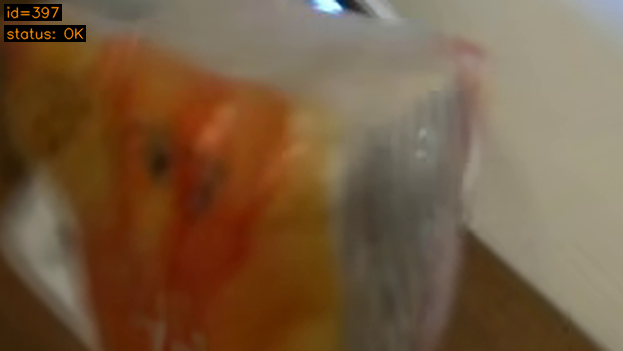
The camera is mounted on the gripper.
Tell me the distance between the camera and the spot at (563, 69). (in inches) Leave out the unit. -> 9.9
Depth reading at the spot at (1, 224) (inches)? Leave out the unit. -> 9.4
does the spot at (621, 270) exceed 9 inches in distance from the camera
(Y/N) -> Y
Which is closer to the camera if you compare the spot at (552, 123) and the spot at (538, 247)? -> spot at (552, 123)
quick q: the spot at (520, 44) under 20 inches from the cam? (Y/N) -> Y
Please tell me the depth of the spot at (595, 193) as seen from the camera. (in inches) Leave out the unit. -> 11.2
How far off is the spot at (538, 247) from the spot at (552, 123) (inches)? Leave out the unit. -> 2.9
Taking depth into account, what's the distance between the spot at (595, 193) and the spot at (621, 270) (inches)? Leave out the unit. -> 1.8
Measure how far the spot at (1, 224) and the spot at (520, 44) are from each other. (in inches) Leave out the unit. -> 7.3
